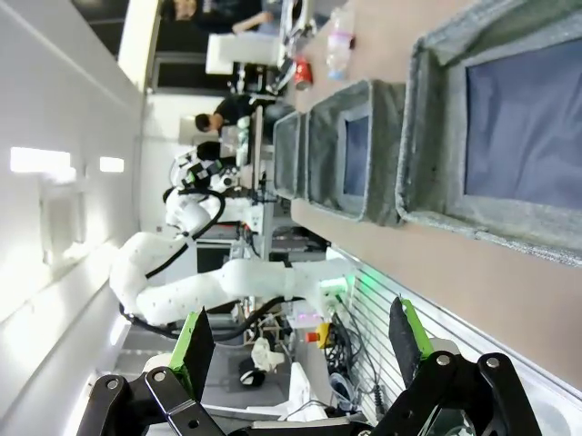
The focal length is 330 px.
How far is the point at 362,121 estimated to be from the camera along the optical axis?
0.625 meters

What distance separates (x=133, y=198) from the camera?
528.6cm

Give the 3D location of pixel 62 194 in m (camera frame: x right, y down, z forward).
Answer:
(-2.204, -0.301, 2.685)

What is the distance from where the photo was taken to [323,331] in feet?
3.619

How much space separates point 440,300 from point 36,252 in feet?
9.320

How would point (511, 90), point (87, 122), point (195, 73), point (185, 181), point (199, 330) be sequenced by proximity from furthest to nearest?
point (195, 73) → point (87, 122) → point (185, 181) → point (511, 90) → point (199, 330)

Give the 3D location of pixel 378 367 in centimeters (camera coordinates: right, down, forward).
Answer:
(23.4, 37.2, 80.1)

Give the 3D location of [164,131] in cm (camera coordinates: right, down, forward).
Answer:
(-233.1, -175.7, 570.8)

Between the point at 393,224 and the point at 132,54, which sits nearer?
the point at 393,224

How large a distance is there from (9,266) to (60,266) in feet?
2.860

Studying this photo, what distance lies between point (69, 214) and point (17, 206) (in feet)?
3.230

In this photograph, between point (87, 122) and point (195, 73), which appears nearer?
point (87, 122)

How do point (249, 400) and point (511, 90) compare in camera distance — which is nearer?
point (511, 90)

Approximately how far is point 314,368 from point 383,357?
2678mm

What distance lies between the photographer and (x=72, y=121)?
2858mm

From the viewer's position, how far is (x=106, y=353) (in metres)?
3.416

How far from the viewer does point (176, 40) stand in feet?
17.605

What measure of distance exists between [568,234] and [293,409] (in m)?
1.100

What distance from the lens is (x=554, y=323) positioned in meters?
0.228

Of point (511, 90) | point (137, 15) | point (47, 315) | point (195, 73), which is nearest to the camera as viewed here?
point (511, 90)

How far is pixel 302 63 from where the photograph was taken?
0.949 meters

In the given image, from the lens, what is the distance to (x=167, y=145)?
5.724 metres

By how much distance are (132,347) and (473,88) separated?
15.493ft
